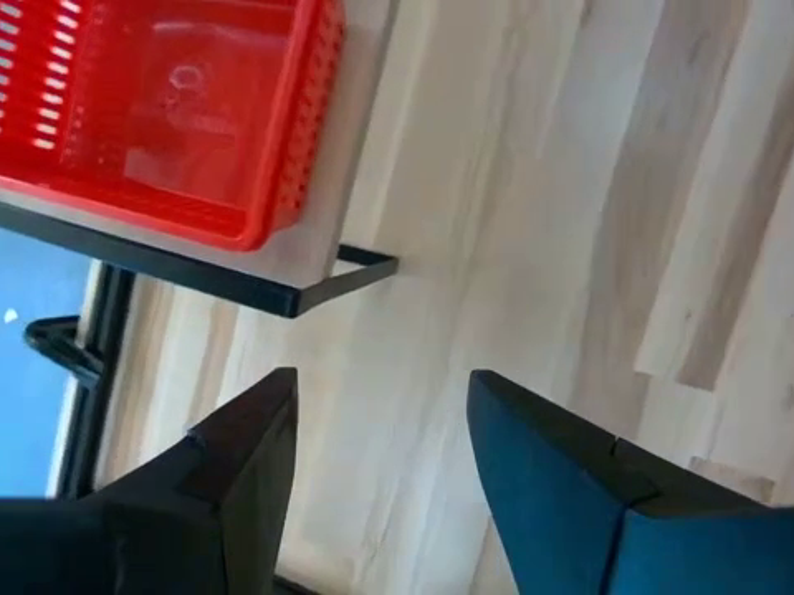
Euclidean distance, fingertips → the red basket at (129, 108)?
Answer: Around 21.1 centimeters
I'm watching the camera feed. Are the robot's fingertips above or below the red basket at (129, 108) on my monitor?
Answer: Below
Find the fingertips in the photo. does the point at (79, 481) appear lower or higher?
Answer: Lower
